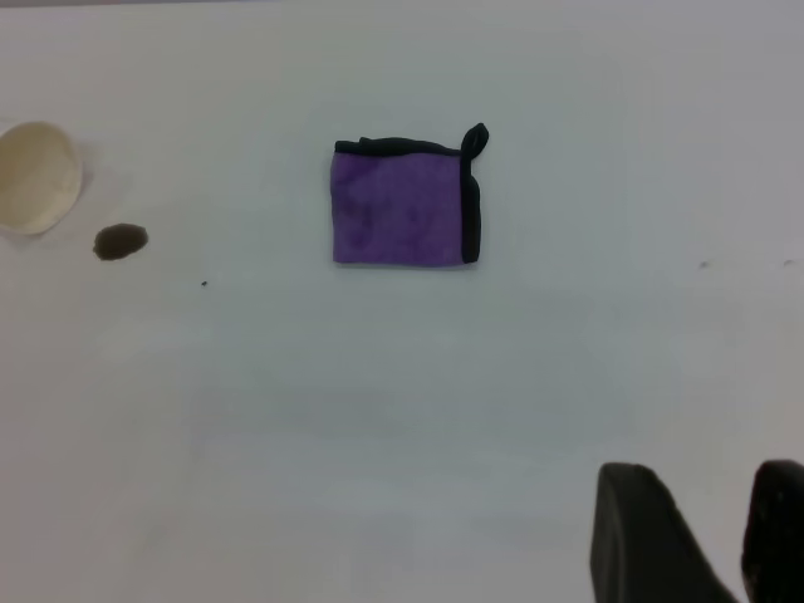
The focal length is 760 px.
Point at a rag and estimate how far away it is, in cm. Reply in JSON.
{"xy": [402, 206], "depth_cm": 60.3}
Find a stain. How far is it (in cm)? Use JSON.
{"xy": [121, 241], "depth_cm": 60.4}
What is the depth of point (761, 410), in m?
0.50
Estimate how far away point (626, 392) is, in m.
0.52
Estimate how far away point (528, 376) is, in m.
0.53
